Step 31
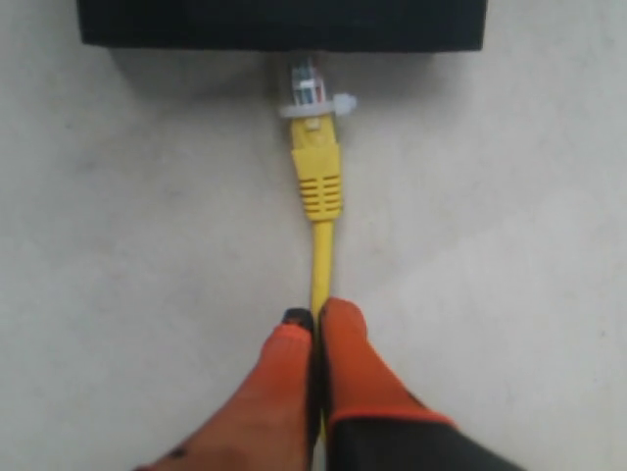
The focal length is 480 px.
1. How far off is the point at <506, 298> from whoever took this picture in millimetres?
154mm
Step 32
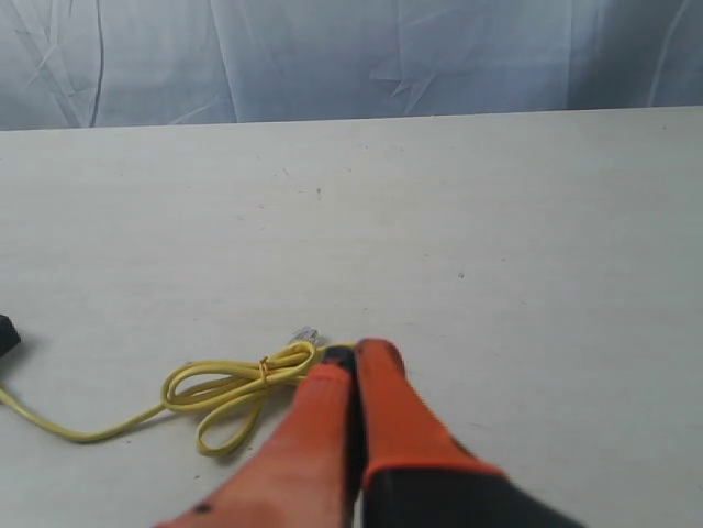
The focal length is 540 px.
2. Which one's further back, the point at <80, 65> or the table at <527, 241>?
the point at <80, 65>
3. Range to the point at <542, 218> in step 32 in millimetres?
468mm
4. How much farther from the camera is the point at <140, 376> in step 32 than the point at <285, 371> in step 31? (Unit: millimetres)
261mm
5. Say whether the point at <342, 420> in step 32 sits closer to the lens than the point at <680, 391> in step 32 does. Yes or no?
yes
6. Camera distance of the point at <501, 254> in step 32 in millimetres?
429mm
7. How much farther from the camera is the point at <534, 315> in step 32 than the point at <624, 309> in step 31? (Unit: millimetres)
205mm
